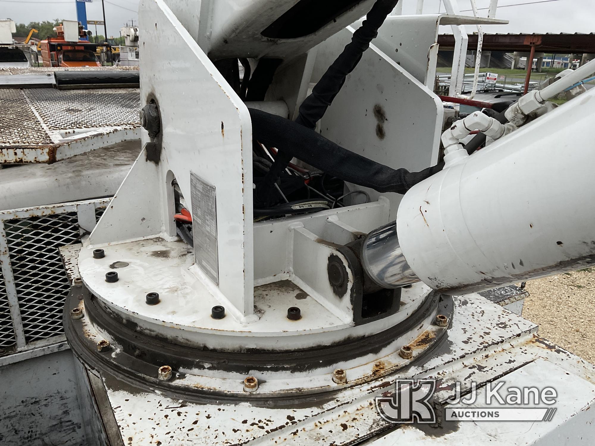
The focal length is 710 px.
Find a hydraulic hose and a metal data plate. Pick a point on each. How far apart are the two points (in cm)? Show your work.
Hydraulic hose: at (330, 154), depth ≈ 161.1 cm
Metal data plate: at (204, 226), depth ≈ 162.6 cm
Gap in the image plane ≈ 33.1 cm
Depth gap = 162.6 − 161.1 = 1.5 cm
Total distance = √(gap in the image plane² + depth gap²) = √(33.1² + 1.5²) = 33.1 cm
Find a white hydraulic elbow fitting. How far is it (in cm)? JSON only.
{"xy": [464, 131], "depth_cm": 139.4}
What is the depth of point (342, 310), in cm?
155.2
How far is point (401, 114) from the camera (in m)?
1.761
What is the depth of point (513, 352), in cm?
164.9
